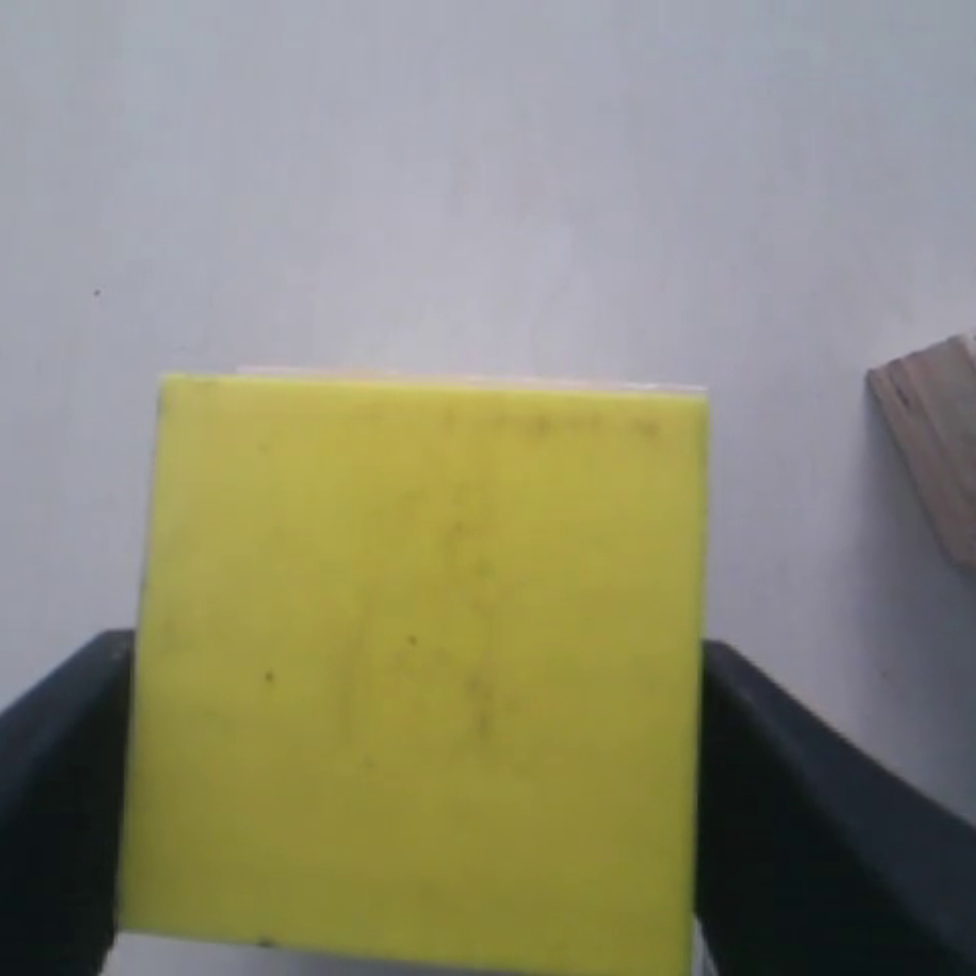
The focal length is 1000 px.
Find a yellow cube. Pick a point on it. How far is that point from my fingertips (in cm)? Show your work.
Where the fingertips would meet: at (427, 709), depth ≈ 12.0 cm
Yellow cube: at (413, 696), depth ≈ 10.3 cm
Ahead = object depth − fingertip depth = 10.3 − 12.0 = -1.7 cm
Right of the fingertips ≈ -0.2 cm
Down from the fingertips ≈ -0.6 cm
Straight-line distance = √(ahead² + right² + down²) = √((-1.7)² + (-0.2)² + (-0.6)²) = 1.8 cm
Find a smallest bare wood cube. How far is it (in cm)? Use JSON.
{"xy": [974, 405], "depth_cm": 19.5}
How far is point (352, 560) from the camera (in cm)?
10.5
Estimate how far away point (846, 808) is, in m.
0.085
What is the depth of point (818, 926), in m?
0.085
